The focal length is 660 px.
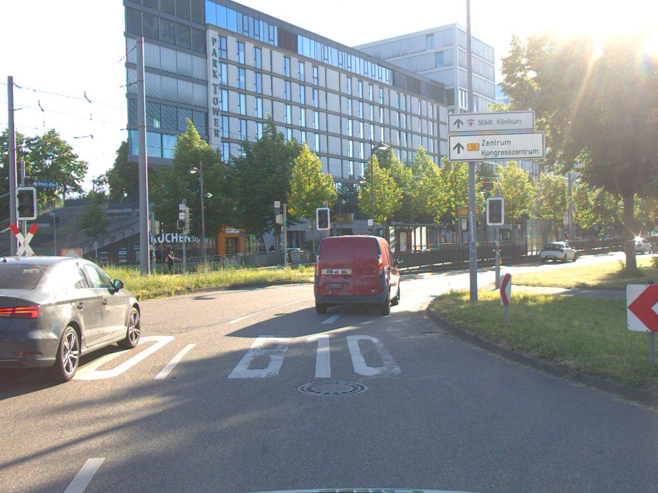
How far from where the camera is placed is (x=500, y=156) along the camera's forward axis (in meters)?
17.3

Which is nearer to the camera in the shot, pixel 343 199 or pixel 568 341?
pixel 568 341

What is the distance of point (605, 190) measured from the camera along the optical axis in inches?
1054

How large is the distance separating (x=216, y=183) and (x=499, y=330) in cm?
4550

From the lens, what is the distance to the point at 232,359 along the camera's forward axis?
9.40 m

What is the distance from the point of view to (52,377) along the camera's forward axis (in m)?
7.17

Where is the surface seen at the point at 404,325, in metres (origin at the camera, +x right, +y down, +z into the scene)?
(1.50, 1.52, 13.28)

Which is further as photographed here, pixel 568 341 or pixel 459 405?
pixel 568 341

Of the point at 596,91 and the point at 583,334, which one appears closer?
the point at 583,334

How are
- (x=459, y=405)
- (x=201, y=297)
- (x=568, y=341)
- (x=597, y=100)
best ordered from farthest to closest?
(x=597, y=100) > (x=201, y=297) > (x=568, y=341) > (x=459, y=405)

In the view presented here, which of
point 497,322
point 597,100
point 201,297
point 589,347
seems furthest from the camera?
point 597,100

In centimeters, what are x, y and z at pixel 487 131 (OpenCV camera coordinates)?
(415, -289, 1736)

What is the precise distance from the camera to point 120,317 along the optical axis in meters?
9.65

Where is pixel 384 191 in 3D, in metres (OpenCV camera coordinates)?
(4.67, -4.40, 55.48)

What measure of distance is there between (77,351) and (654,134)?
22.0 meters

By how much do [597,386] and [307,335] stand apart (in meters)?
5.61

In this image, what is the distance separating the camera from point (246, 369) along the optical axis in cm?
864

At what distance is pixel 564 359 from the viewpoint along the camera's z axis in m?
8.17

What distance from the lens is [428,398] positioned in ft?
22.7

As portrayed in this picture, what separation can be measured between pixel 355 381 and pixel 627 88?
58.8 feet

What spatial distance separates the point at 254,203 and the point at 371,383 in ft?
178

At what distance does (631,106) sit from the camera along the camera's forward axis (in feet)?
74.0

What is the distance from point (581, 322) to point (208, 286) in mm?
13861
